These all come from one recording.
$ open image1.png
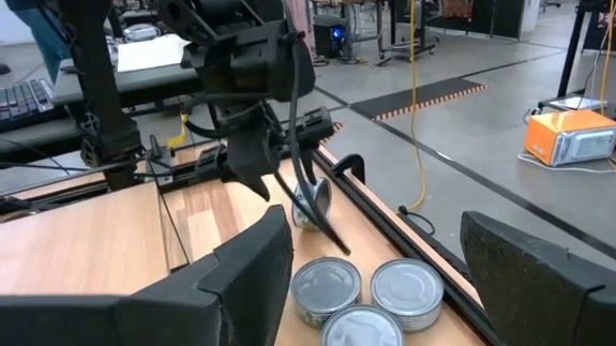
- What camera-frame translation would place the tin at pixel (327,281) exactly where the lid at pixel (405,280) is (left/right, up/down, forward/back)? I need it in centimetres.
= right: 9.5, then up: 0.4, then back: 0.9
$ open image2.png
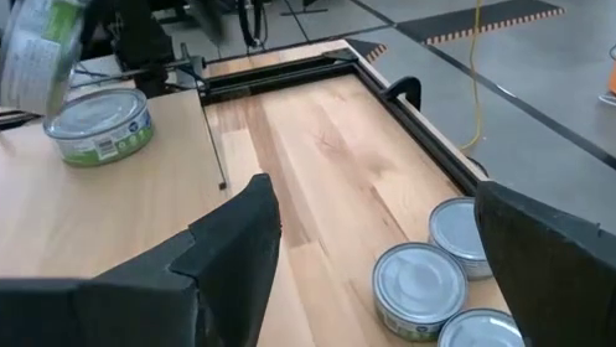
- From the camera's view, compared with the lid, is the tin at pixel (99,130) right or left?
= left
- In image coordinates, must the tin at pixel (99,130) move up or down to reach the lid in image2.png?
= down
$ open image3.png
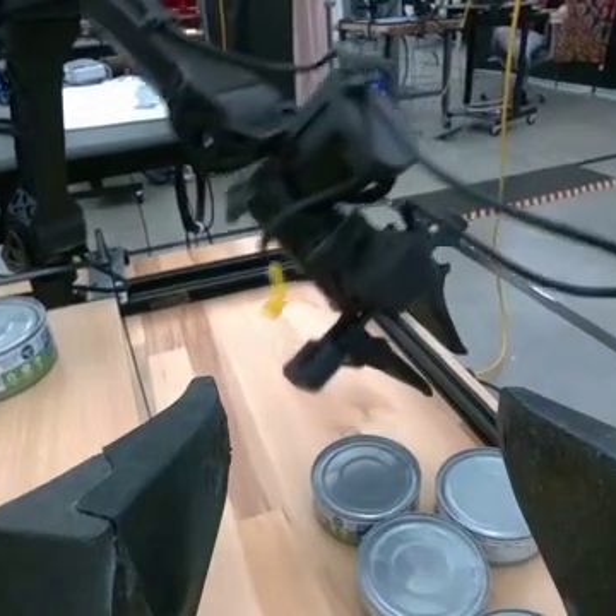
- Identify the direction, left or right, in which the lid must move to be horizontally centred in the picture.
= left
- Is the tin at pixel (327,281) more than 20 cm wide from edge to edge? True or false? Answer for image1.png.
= False
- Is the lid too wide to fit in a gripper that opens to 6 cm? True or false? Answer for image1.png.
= True
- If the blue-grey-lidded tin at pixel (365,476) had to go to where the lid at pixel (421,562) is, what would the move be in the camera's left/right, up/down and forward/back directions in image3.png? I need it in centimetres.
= right: 3.2, then down: 3.7, then back: 6.8
